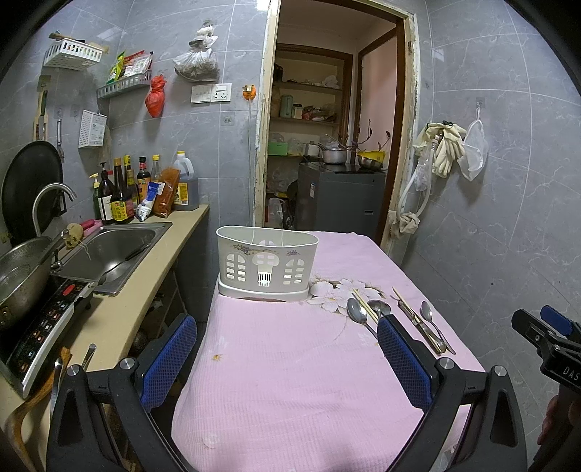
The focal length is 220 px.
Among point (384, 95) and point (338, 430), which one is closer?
point (338, 430)

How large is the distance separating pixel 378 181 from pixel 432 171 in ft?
1.95

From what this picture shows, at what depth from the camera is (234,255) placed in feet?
1.28

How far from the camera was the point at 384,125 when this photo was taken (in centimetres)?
133.0

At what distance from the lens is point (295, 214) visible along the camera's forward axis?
1.90 meters

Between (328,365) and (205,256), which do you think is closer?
(328,365)

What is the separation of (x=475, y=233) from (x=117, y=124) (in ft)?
5.36

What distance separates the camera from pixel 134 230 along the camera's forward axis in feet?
2.24

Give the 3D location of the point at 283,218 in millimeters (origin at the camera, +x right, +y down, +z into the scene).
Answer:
(-36, -308, 1995)

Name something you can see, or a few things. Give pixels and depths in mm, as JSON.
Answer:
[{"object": "pink tablecloth", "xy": [290, 381], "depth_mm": 282}]

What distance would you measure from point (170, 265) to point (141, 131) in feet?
2.31

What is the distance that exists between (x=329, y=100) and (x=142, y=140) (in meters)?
1.90

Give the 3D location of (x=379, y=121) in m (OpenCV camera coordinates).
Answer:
(0.704, -1.006, 1.395)

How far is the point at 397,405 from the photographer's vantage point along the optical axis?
23.6 cm

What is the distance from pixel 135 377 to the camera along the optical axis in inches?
2.30

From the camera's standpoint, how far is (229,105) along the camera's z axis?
754 mm

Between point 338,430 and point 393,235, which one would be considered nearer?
point 338,430

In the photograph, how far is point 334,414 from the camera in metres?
0.23
